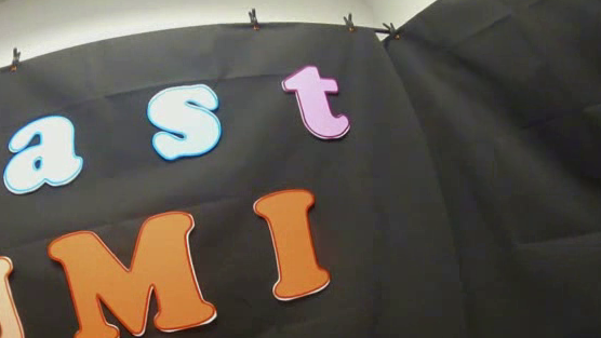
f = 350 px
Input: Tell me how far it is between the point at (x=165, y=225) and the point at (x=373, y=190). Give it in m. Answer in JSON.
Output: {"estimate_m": 0.629}
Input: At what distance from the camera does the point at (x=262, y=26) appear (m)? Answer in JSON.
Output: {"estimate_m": 1.188}
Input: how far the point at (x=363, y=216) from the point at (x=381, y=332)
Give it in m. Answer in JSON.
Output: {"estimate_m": 0.410}
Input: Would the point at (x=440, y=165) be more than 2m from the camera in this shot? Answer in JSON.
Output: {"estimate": false}
